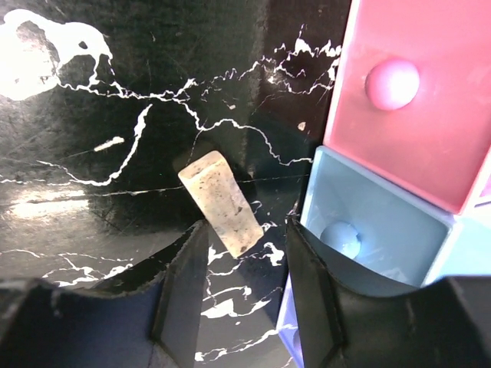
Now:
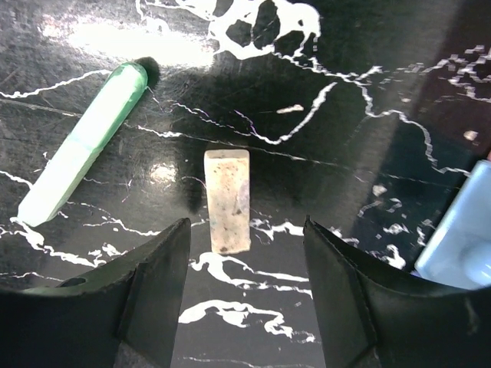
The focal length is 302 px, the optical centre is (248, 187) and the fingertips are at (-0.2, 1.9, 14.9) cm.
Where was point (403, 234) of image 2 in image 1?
[273, 229]
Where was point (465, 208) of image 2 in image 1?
[316, 192]
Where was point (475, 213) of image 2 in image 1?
[325, 195]
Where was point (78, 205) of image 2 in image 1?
out of view
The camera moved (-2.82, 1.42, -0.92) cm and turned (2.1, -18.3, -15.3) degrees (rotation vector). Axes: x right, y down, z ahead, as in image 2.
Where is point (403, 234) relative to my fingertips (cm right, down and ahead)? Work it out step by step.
Match in image 1: (273, 229)
Lens distortion: small
Without the rotation = (273, 229) rotated by (-2.1, 18.3, 15.3) degrees = (361, 263)
Shift in x = 361 - 403 = -42 px
Pixels from centre = 361 - 248 = 113 px
Depth = (focal length * move right - pixels from centre * move ahead) / shift = (302 * (-2.82) - 113 * (-0.92)) / (-42) = (-851.64 - (-103.96)) / (-42) = -747.68 / (-42) = 17.8 cm
Right of the camera ≈ 9.3 cm
Down from the camera ≈ 2.8 cm
From the fingertips = (right, down, depth) - fingertips = (9.3, 2.8, 17.8) - (-0.2, 1.9, 14.9) = (9.5, 0.9, 2.9) cm
Between the fingers? no
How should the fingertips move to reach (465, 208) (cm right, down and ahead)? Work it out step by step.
Match in image 1: (316, 192)
Lens distortion: too large to triangulate
Depth by eye ≈ 15.4 cm
Right of the camera = (x - centre x) * depth / focal length = (465 - 248) * 15.4 / 302 = 11.1 cm
Down from the camera = (y - centre y) * depth / focal length = (208 - 187) * 15.4 / 302 = 1.1 cm
From the fingertips = (right, down, depth) - fingertips = (11.1, 1.1, 15.4) - (-0.2, 1.9, 14.9) = (11.3, -0.8, 0.5) cm
Between the fingers? no
